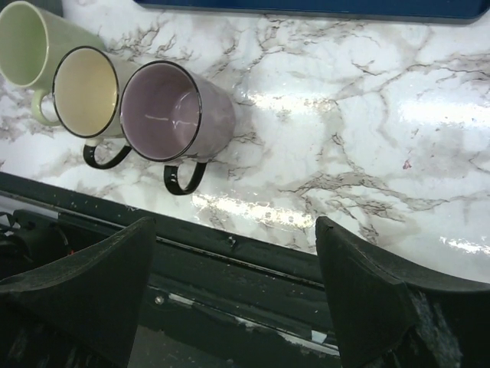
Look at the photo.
Which way, left or right, should a helper shove the handle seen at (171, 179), as seen by the camera, so the gap between it and the gripper shrinks?
Right
After the wrist spins the camera 180 degrees about its viewing axis, where does the blue tray seen at (460, 14) appear, left or right?
Left
